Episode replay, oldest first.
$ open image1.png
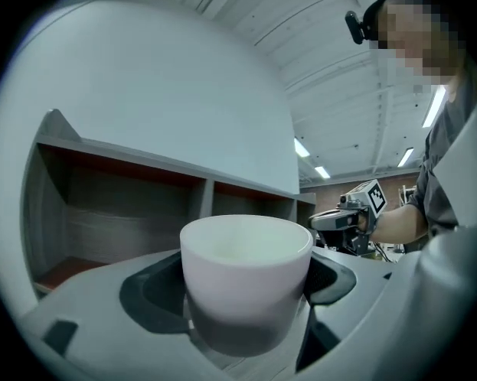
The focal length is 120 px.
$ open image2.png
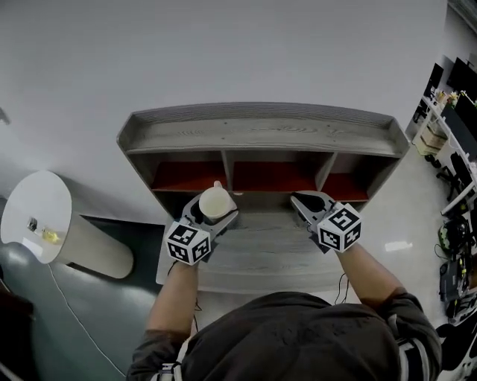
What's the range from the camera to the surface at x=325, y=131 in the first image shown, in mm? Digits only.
1985
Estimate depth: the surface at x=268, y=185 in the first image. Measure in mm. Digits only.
499
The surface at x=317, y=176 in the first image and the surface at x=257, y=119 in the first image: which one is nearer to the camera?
surface at x=257, y=119 in the first image
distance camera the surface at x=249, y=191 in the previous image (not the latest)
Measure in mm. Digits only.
274
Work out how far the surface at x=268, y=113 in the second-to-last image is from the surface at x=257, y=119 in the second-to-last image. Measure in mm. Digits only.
146
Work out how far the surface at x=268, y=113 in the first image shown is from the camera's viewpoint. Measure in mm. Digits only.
589
